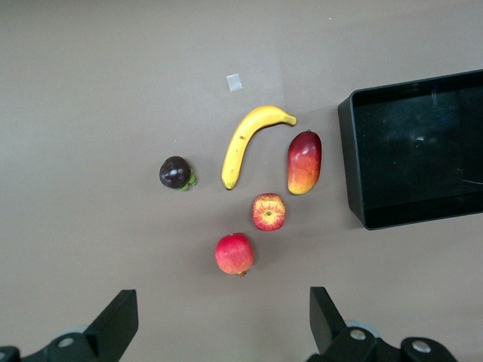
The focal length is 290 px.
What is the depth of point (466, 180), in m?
0.592
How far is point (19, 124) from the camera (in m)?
0.583
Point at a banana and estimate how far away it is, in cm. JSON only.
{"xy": [266, 116], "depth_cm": 54.3}
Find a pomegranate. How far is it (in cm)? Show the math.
Location: (234, 252)
Edge pixels: (234, 233), (234, 273)
Size in the image = 273 - 233 = 40 px
Physical size ≈ 7.6 cm
Depth = focal length × physical size / size in the image = 290 × 7.6 / 40 = 55.1 cm
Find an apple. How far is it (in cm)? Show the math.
Location: (269, 207)
Edge pixels: (269, 193), (269, 231)
Size in the image = 231 - 193 = 38 px
Physical size ≈ 7.2 cm
Depth = focal length × physical size / size in the image = 290 × 7.2 / 38 = 54.9 cm
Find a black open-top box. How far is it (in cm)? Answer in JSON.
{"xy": [411, 135], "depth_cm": 57.9}
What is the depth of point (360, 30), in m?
0.552
